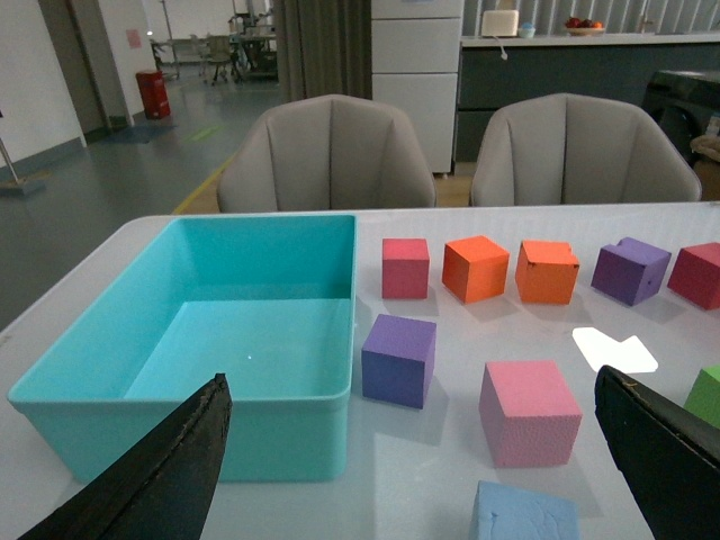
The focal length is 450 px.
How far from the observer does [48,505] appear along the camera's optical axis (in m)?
0.348

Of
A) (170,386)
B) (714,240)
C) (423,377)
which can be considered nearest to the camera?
(423,377)

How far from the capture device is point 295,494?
352mm

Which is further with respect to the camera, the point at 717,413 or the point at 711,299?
the point at 711,299

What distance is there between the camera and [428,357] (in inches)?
15.84

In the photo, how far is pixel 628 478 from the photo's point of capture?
8.9 cm

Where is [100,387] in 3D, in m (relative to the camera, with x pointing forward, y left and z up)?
(0.405, 0.236, -0.101)

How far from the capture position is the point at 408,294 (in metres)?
0.585

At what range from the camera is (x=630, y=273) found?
54.4cm

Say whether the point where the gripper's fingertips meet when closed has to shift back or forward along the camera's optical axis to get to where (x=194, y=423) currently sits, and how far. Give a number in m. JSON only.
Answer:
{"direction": "back", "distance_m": 0.020}

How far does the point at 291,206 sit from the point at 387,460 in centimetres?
77.5

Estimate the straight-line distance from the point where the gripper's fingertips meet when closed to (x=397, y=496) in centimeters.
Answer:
29.0

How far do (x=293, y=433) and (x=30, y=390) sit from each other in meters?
0.194

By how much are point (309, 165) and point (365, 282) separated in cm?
50.7

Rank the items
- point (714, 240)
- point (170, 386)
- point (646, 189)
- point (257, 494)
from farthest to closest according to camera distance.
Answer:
point (646, 189) > point (714, 240) > point (170, 386) > point (257, 494)

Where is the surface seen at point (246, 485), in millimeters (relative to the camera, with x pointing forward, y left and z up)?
(359, 91, -168)

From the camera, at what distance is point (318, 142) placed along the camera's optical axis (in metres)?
1.041

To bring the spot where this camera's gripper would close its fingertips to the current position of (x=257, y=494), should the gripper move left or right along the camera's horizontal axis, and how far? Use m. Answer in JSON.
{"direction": "left", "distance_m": 0.090}

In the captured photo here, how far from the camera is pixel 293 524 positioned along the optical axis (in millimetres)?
331

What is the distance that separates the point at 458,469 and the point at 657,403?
0.316 m

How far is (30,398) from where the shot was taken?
0.305 metres

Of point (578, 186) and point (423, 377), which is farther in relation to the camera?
point (578, 186)

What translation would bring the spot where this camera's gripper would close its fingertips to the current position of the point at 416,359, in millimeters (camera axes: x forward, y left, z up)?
(290, -41, -51)

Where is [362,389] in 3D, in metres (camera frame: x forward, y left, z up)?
(0.433, -0.003, -0.109)

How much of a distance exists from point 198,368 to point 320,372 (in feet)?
0.432

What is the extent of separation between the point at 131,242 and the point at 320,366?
486 millimetres

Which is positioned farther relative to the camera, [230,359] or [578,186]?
[578,186]
